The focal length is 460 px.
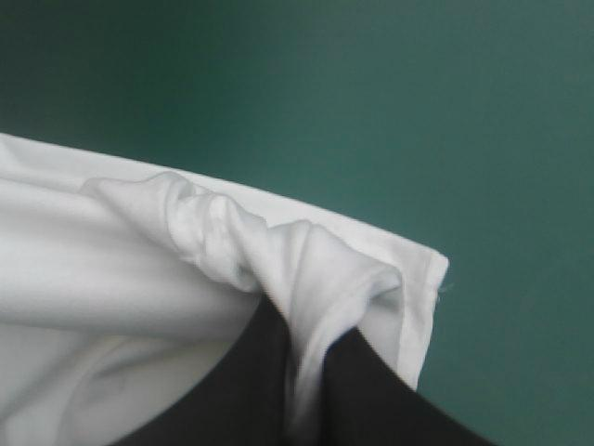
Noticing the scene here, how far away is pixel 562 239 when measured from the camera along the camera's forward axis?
243 mm

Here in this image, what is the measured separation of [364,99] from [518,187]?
3.85 inches

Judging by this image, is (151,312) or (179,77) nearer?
(151,312)

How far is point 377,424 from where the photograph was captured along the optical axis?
65 mm

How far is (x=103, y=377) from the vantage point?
6.52 inches

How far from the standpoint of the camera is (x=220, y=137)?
25.9cm

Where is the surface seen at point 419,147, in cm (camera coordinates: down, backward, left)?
(-3.1, -25.9, -6.9)

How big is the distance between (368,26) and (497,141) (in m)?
0.10

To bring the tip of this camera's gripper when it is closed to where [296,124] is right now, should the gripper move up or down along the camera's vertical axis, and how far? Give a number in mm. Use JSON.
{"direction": "up", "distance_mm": 76}

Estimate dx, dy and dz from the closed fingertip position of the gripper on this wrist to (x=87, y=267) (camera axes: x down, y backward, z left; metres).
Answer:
(-0.010, -0.033, 0.071)

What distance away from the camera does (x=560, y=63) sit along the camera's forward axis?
27.8cm

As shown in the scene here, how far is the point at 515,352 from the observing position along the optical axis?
0.736ft

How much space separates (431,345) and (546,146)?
0.429 feet

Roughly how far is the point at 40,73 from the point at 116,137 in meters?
0.06

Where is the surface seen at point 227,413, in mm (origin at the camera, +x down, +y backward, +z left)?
(31, -67, 10)

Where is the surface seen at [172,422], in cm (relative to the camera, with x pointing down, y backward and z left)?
(3.1, -6.4, 1.7)

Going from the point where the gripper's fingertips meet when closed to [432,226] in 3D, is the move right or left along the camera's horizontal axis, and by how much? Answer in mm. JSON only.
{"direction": "right", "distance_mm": 71}

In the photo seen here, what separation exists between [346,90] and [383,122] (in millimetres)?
29

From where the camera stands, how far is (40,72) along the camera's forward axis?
270 millimetres

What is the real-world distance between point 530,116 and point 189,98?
197mm

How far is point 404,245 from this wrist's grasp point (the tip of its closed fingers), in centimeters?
11.5

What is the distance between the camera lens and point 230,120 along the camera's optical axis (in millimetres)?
262

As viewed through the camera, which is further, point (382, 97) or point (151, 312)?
point (382, 97)

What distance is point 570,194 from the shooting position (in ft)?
0.82
